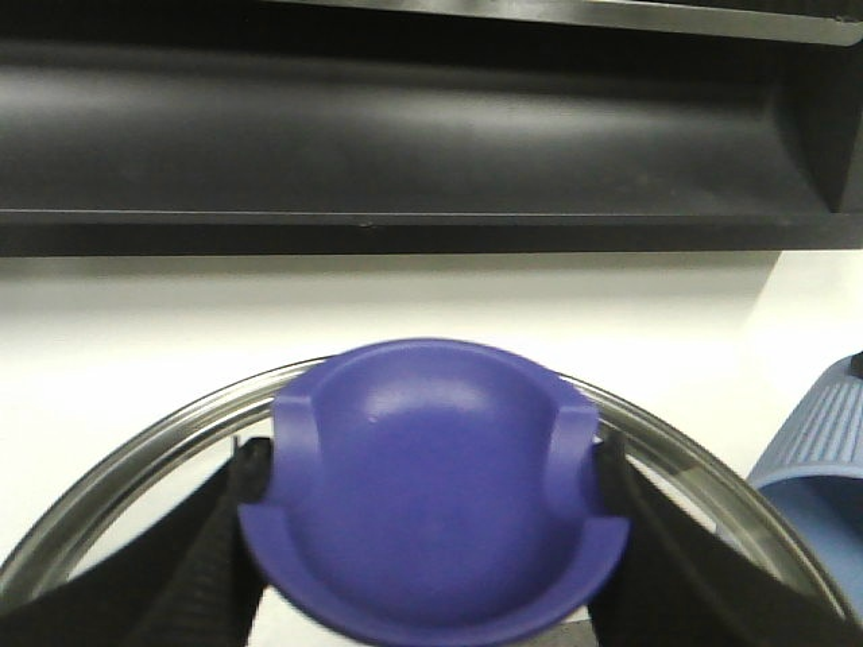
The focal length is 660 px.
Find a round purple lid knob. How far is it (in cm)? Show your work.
Pixel: (429, 515)
Opposite edges: (264, 493), (598, 493)
Size in pixels = 598 - 264 = 334 px
True size ~ 5.3 cm
Depth = focal length * true size / size in pixels = 660 * 5.3 / 334 = 10.5 cm
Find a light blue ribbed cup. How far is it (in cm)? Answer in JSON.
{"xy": [807, 472], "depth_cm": 19.7}
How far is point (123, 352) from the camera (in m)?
0.390
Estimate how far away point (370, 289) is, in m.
0.420
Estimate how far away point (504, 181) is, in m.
0.371
